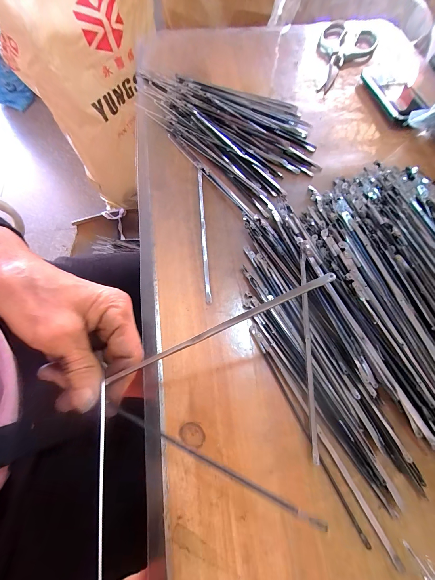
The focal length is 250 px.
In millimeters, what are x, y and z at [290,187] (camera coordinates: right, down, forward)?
(90, -125, 305)

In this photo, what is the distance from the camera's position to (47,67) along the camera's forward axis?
55.6cm

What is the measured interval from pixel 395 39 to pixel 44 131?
1.590 m

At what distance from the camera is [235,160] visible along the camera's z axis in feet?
1.021

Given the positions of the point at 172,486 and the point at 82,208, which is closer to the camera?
the point at 172,486

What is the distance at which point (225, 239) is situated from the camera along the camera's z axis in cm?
27.5

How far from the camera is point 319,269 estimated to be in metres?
0.231

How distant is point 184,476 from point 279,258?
200mm

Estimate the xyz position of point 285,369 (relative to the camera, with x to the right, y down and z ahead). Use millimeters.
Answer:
(59, 69, 215)

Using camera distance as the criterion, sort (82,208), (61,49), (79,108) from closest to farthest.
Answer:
(61,49)
(79,108)
(82,208)

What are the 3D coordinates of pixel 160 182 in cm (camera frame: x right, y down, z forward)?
(-6.9, -13.1, 30.1)

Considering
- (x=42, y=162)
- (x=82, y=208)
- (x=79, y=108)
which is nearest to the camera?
(x=79, y=108)

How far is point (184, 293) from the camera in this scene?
0.804 ft

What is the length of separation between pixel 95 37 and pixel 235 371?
82.4cm

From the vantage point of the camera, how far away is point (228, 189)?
0.296m

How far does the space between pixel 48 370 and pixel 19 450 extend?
10.8 centimetres

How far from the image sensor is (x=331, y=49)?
43.3 cm

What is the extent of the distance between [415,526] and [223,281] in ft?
0.781

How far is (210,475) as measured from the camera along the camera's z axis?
186 millimetres

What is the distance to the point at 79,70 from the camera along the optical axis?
0.592 m

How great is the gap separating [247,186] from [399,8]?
74.4 centimetres

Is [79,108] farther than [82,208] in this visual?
No

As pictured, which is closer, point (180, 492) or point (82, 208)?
point (180, 492)
